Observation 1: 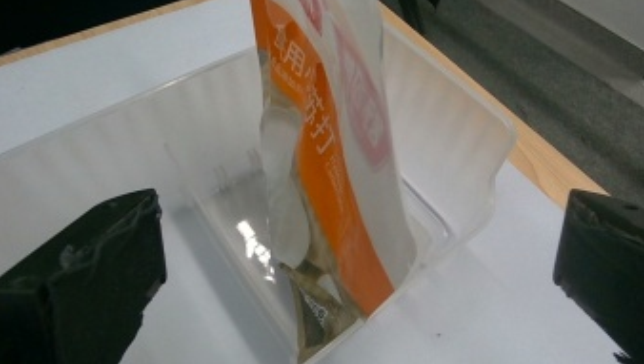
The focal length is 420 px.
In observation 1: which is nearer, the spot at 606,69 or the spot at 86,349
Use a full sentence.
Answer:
Depth-wise, of the spot at 606,69 and the spot at 86,349, the nearer is the spot at 86,349.
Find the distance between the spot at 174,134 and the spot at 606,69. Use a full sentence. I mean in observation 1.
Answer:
distance from the spot at 174,134 to the spot at 606,69 is roughly 154.7 cm
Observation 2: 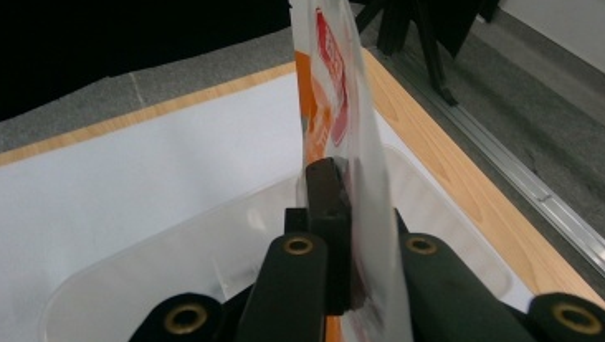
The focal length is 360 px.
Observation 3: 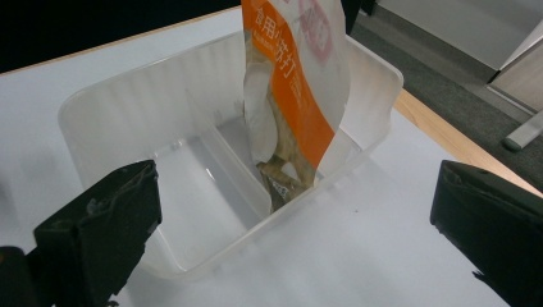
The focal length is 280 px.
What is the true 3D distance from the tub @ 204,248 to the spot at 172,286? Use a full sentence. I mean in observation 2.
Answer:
The direct distance between the tub @ 204,248 and the spot at 172,286 works out to 4.1 cm.
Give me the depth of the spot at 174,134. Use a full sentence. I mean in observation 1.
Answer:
From where the picture was taken, the spot at 174,134 is about 22.9 cm away.
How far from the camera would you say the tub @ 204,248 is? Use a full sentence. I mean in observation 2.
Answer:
Measured from the camera, the tub @ 204,248 is 24.1 cm away.
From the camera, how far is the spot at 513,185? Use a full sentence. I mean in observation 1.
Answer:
The distance from the camera to the spot at 513,185 comes out to 29.7 cm.
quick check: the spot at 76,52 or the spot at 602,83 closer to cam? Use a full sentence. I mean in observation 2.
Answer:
Between the spot at 76,52 and the spot at 602,83, the one that comes first in depth is the spot at 76,52.
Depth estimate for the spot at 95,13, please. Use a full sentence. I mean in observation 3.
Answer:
The depth of the spot at 95,13 is 90.9 cm.
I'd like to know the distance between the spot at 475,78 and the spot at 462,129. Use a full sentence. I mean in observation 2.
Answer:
Going straight from the spot at 475,78 to the spot at 462,129 covers 28.6 cm.
